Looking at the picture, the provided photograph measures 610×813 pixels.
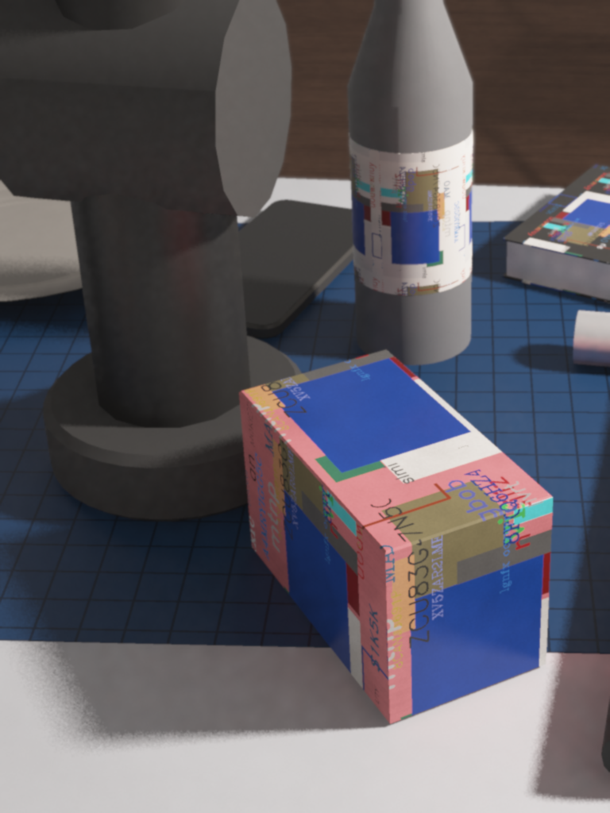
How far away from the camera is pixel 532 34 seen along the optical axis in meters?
3.748

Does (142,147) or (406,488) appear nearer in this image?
(406,488)

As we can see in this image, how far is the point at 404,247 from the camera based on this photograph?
743mm

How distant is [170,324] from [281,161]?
8.5cm

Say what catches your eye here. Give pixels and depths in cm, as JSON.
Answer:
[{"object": "box", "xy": [398, 531], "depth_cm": 52.4}]

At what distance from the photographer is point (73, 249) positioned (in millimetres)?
906

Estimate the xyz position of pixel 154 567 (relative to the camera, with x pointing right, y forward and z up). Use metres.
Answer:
(-0.064, 0.643, -0.068)

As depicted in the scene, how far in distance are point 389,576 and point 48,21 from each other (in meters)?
0.256

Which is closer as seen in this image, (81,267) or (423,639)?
(423,639)

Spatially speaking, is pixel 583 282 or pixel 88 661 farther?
pixel 583 282

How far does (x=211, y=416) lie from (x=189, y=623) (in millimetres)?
104

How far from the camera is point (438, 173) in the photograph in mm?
725

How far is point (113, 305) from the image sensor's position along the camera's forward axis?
2.117ft

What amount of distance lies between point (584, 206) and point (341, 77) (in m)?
2.757

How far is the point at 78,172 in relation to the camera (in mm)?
606

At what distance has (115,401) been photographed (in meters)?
0.674

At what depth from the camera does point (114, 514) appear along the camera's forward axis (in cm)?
67.1

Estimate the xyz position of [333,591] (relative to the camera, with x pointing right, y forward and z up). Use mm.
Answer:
(11, 572, -70)
